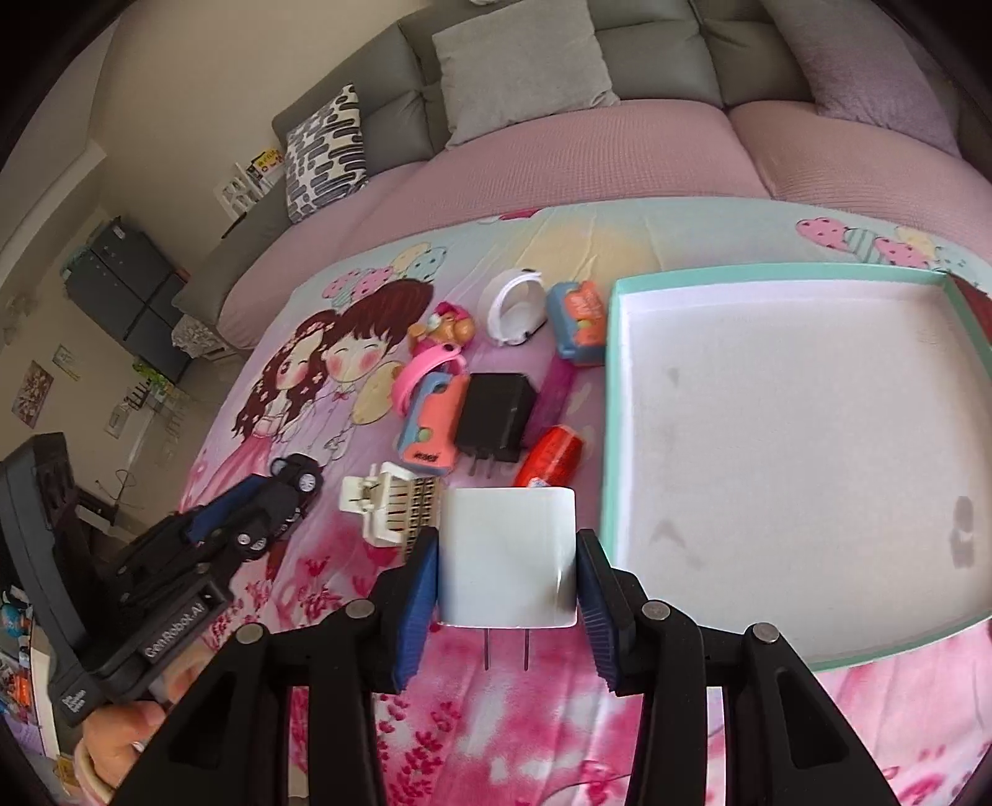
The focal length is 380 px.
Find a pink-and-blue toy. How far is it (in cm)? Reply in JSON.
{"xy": [430, 426], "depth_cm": 25.2}
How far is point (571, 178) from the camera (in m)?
0.411
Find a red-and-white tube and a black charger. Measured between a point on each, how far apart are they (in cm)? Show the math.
Red-and-white tube: at (550, 457), depth ≈ 20.7 cm
Black charger: at (496, 412), depth ≈ 23.2 cm
Difference across the image ≈ 4.0 cm
Depth difference = 23.2 - 20.7 = 2.5 cm
Total distance = √(difference across the image² + depth difference²) = √(4.0² + 2.5²) = 4.7 cm
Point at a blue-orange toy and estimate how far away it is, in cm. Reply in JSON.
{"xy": [575, 318], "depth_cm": 24.0}
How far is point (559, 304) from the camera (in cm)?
25.0
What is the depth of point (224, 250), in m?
1.065
